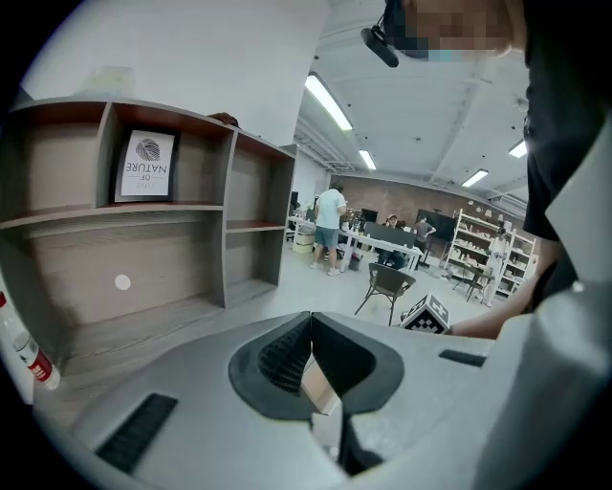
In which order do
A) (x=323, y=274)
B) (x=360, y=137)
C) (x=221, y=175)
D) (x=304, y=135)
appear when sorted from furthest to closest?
1. (x=304, y=135)
2. (x=360, y=137)
3. (x=323, y=274)
4. (x=221, y=175)

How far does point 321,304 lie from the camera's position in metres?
1.596

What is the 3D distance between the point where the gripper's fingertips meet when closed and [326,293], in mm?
1869

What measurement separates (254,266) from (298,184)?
4047 millimetres

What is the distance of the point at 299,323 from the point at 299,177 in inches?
180.28

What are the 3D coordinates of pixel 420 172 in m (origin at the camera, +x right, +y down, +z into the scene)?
(3.279, -2.009, 3.351)

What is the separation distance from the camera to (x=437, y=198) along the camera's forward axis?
10.989 ft

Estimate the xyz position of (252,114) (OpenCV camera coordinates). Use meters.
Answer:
(-0.203, -0.472, 0.413)

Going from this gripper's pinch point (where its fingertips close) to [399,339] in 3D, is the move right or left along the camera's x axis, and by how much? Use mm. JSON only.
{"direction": "right", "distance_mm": 40}

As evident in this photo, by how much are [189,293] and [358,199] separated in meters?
5.066

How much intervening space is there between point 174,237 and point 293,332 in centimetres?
48.4

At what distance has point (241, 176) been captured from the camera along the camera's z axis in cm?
47.5

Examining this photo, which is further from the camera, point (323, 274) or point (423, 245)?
point (423, 245)

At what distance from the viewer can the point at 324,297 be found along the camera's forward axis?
1.756 metres

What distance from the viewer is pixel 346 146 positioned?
3.309 meters

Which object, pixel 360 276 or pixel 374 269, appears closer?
pixel 374 269

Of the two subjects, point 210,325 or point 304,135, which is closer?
point 210,325

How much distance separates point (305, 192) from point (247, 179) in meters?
4.318

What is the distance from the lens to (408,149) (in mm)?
2559

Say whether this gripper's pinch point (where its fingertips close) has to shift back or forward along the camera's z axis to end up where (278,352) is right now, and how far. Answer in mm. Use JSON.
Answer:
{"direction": "back", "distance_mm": 41}

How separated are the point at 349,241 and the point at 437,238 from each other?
3241 mm

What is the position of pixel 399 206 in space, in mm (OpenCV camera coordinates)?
(2858, -1104, 4016)

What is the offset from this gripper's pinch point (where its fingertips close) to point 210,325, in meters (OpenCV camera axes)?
(-0.295, 0.197, 0.235)

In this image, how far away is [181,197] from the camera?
13.25 inches

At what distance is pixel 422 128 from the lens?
1712 mm

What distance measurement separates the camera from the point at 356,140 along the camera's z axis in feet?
9.316

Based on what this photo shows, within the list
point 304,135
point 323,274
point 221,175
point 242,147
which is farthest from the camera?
point 304,135
